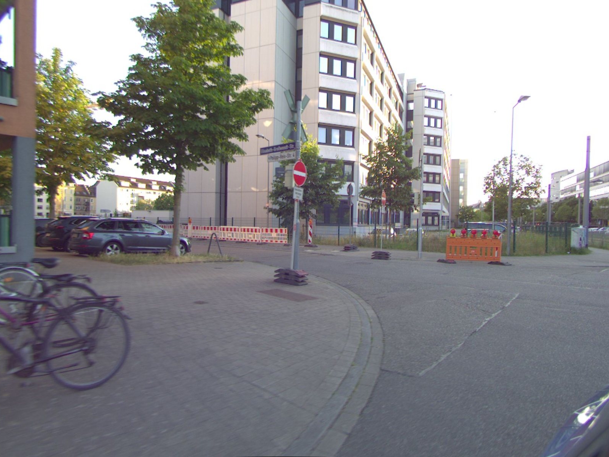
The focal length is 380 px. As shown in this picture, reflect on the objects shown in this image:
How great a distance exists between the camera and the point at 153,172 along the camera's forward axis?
13.9 m

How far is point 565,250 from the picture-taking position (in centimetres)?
2131

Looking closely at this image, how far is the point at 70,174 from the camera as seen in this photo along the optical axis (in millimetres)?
22832

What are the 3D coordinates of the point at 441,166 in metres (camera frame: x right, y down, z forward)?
(23.76, -10.38, 67.40)

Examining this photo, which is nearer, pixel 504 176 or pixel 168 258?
pixel 168 258

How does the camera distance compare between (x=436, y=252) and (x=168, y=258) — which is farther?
(x=436, y=252)

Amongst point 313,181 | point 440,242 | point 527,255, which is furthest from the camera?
point 313,181

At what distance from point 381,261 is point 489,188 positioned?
11245 millimetres

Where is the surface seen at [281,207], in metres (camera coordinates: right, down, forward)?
(-1.70, -1.48, 27.38)

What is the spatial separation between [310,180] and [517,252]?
14956 mm

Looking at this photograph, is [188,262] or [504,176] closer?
[188,262]

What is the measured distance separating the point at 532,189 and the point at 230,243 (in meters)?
17.7

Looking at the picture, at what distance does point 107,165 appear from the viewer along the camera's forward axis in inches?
898

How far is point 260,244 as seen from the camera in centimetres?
2377

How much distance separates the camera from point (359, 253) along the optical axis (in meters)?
18.6

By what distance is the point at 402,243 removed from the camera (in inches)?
864

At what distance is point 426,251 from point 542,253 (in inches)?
230

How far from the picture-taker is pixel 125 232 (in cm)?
1329

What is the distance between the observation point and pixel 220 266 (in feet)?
38.1

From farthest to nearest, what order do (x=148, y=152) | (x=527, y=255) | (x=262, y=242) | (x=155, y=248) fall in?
1. (x=262, y=242)
2. (x=527, y=255)
3. (x=155, y=248)
4. (x=148, y=152)

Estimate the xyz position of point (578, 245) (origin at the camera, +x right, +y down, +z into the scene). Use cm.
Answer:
(1525, 89, 2204)

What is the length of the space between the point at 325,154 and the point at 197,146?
2308cm

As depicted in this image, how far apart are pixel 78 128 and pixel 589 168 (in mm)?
29848
